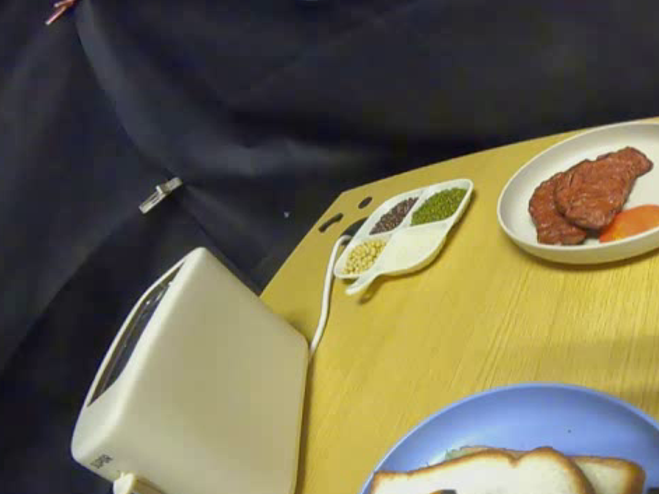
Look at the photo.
- Need the farther of point <346, 459> and the blue plate near <542, 421> from the camera.
= point <346, 459>
- Find the distance between point <423, 171> and the camera. Use centimeters.
= 65.5
- delta depth point <273, 253> vs point <280, 153> in centimeters?
= 17.8
- Compute the norm of the vector from point <346, 459> to the blue plate near <542, 421>. Use centimeters.
= 15.6
